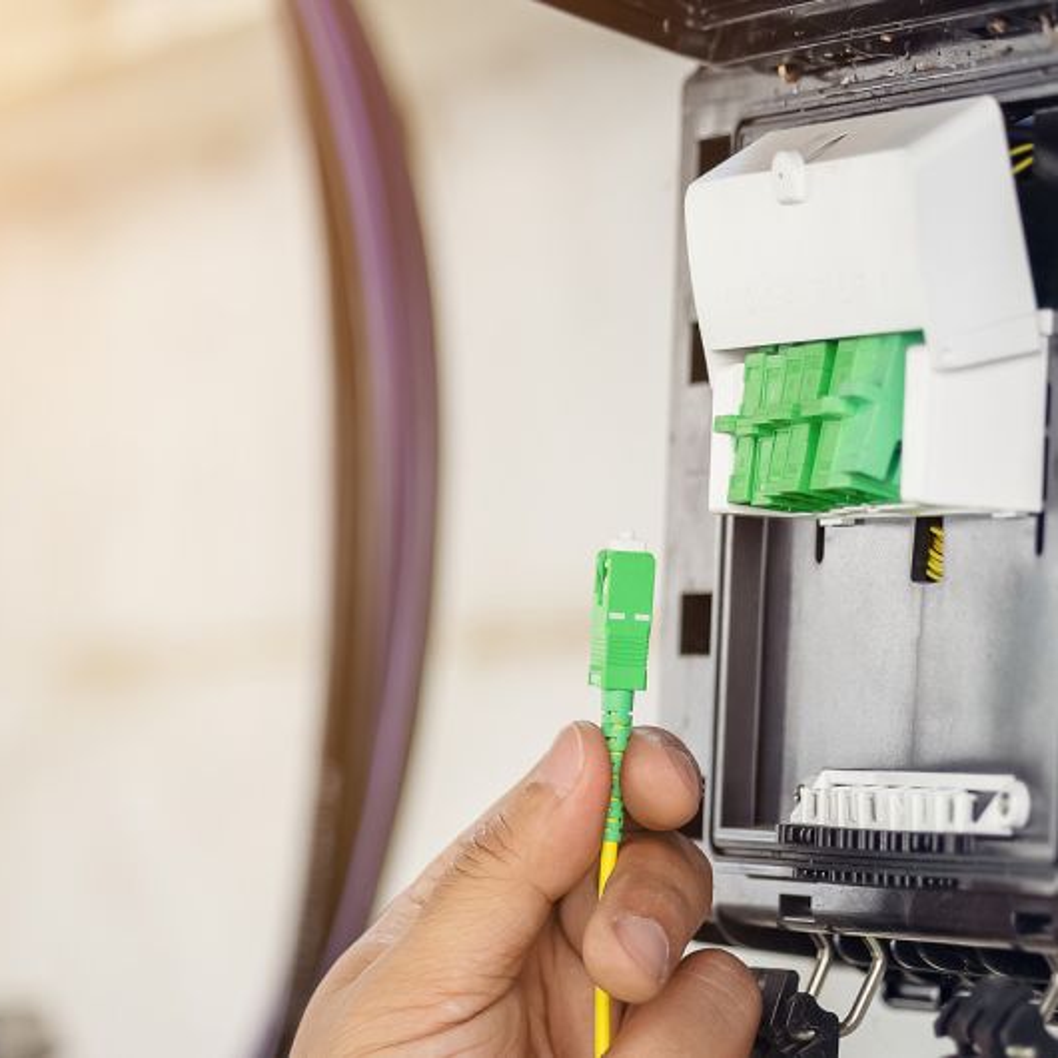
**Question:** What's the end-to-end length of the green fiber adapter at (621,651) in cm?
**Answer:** 5.8 cm.

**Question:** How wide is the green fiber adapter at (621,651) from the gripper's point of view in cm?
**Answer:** 1.0 cm.

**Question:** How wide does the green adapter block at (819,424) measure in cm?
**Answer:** 4.8 cm.

